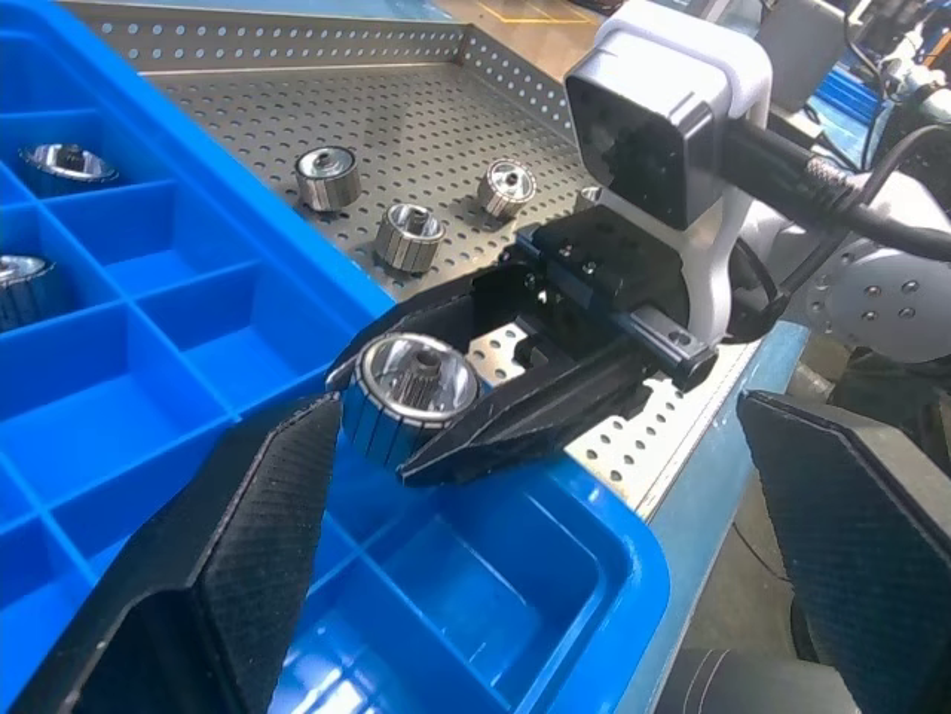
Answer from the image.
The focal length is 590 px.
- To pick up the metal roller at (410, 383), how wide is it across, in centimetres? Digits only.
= 3.7
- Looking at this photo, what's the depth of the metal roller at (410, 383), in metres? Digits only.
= 0.155
